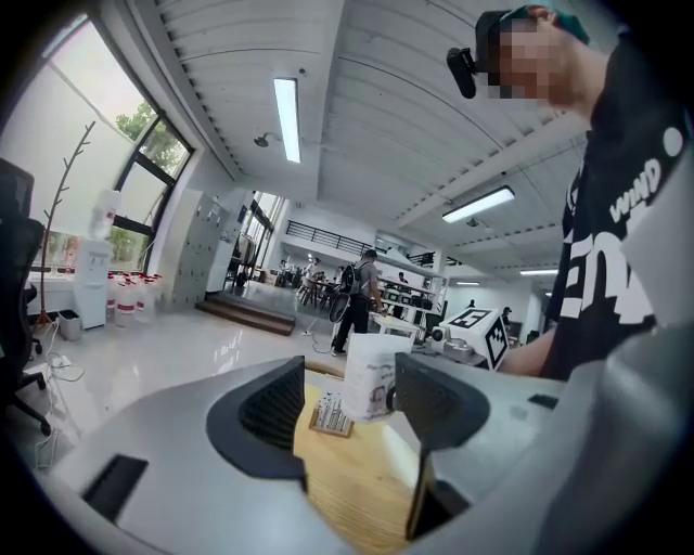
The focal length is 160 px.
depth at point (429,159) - 172.8 centimetres
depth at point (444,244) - 388.6 centimetres
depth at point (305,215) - 440.0 centimetres
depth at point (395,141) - 162.3 centimetres
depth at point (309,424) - 30.5 centimetres
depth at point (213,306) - 238.7 centimetres
